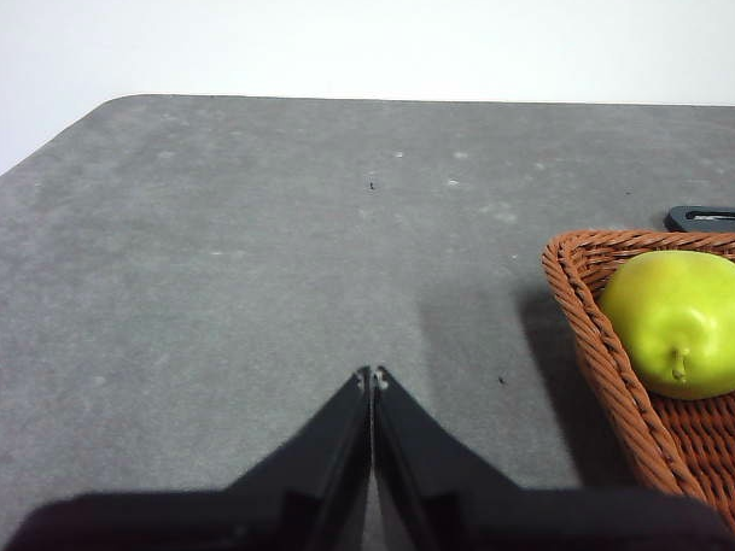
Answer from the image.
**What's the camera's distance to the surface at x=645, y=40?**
Somewhere near 684 millimeters.

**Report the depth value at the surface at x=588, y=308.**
Roughly 247 millimeters.

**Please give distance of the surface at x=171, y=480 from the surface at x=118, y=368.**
approx 86 millimeters

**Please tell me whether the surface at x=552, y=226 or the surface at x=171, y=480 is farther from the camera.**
Probably the surface at x=552, y=226.

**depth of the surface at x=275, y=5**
Its depth is about 662 millimeters.

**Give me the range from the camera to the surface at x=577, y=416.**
Looks like 279 millimeters.

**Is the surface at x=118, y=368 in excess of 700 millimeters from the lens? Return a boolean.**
False

